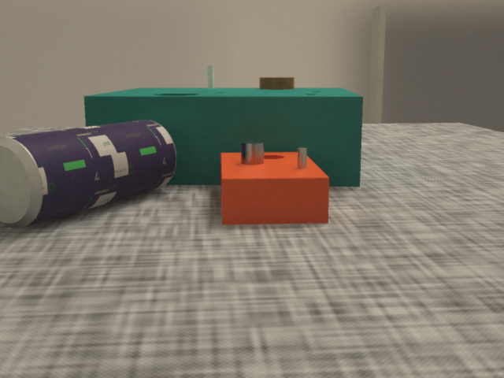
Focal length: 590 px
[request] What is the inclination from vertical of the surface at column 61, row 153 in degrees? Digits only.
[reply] 37
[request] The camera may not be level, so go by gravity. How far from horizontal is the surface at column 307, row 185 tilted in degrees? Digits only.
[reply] 90
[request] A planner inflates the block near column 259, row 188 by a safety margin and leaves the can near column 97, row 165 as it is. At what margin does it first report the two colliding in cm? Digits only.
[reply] 3
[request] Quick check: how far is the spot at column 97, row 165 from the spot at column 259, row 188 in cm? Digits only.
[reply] 10
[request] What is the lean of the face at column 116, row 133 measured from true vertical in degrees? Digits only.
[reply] 57
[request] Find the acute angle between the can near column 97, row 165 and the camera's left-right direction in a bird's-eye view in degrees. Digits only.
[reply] 61
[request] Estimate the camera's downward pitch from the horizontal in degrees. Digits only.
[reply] 12
